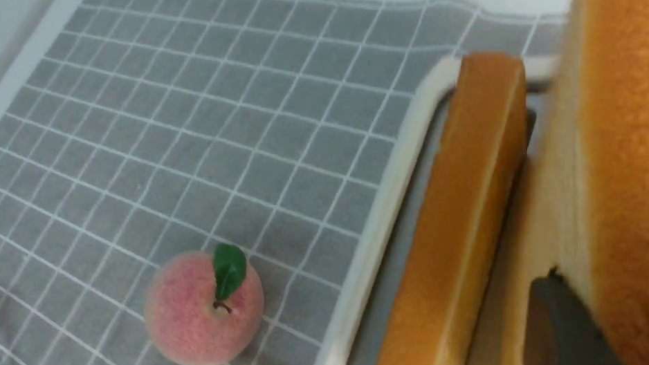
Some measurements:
From the camera's viewpoint, the farther of the spot at pixel (x=485, y=161) and the spot at pixel (x=153, y=265) is the spot at pixel (x=153, y=265).
The spot at pixel (x=84, y=204) is at a depth of 616 millimeters.
Measured from the camera, the spot at pixel (x=95, y=88) is 705 millimeters away.
